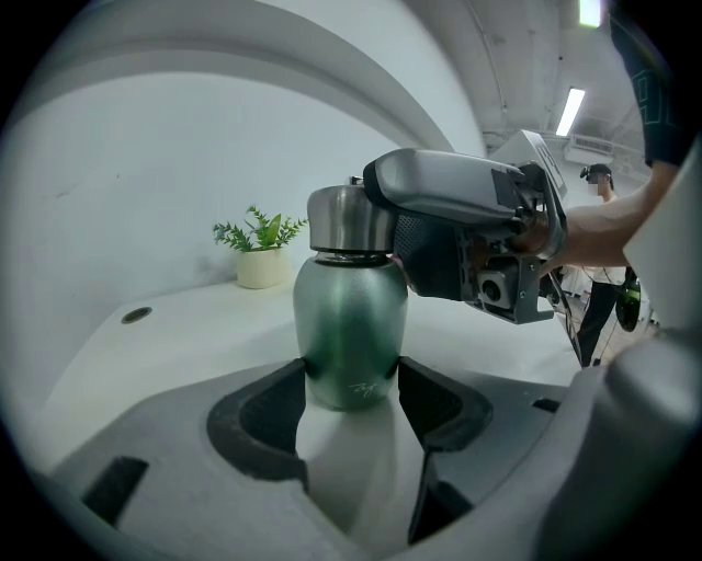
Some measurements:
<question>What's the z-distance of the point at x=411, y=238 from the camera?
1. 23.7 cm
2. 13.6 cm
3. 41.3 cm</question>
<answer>2.</answer>
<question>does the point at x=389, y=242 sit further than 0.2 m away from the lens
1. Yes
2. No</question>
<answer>2.</answer>
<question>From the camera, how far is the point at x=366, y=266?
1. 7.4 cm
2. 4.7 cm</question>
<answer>1.</answer>
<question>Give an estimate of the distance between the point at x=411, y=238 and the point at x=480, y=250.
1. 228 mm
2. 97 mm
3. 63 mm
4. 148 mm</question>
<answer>3.</answer>
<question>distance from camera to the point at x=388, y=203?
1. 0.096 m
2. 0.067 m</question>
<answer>2.</answer>
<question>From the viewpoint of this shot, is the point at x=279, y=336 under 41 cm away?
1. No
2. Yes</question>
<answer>2.</answer>
